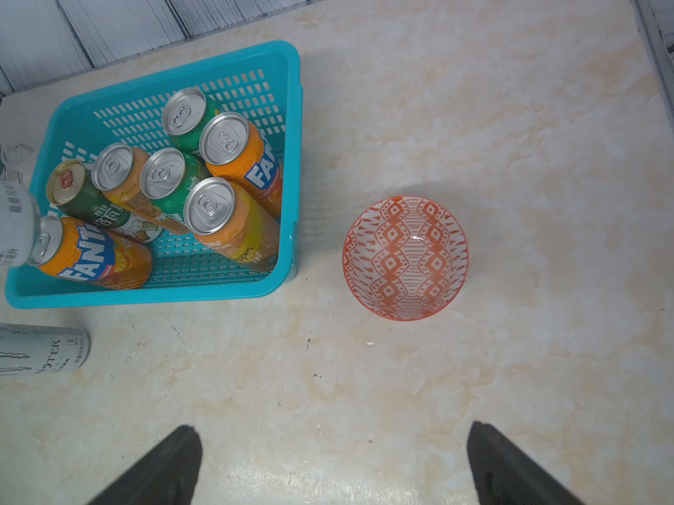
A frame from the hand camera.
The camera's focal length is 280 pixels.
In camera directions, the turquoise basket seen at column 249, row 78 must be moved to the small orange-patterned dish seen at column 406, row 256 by 17.8 centimetres right, 19.6 centimetres down and 2.4 centimetres back.
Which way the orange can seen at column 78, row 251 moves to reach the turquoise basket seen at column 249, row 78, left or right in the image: right.
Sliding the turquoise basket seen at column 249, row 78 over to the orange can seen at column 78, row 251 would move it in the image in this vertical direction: down.
